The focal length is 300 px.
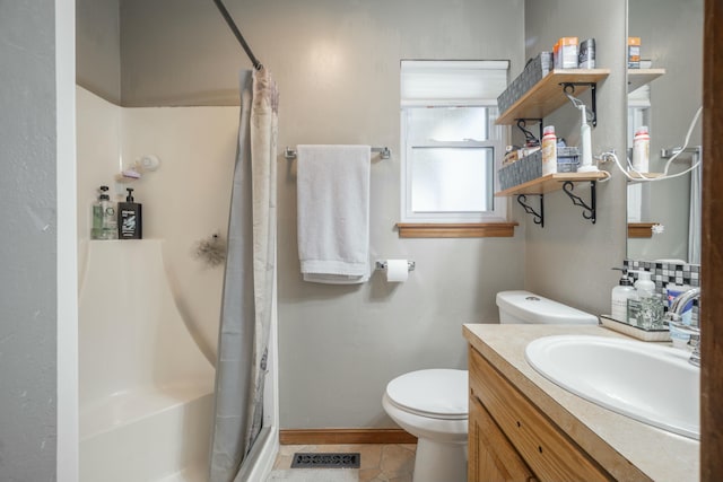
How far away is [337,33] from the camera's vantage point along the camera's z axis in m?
1.56

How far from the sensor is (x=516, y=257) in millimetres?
1604

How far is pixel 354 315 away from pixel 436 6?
1.65 m

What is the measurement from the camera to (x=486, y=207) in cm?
170

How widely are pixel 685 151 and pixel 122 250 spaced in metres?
2.20

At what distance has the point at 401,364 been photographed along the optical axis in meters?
1.60

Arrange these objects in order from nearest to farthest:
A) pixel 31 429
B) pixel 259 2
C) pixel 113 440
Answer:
pixel 31 429, pixel 113 440, pixel 259 2

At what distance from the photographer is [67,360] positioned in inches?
20.6

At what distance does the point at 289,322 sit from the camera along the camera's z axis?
5.20 ft

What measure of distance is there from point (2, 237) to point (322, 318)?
4.07 ft

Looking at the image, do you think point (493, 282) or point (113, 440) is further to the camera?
point (493, 282)

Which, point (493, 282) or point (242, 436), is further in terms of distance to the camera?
point (493, 282)

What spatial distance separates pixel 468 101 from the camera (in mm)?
1660

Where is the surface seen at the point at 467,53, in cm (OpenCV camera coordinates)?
(55, -97, 158)

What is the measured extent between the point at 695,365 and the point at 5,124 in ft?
4.45

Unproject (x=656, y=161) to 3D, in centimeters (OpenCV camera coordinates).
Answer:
(88, -23, 90)

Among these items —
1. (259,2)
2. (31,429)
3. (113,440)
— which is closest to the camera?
(31,429)

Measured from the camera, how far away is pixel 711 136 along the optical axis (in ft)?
0.71

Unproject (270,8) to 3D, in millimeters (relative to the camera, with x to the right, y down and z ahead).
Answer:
(-466, -1193, 1561)

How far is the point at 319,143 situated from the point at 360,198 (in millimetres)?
372

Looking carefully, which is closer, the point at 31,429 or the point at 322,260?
the point at 31,429

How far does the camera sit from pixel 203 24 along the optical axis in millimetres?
1594

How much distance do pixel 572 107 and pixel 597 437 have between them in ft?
4.06
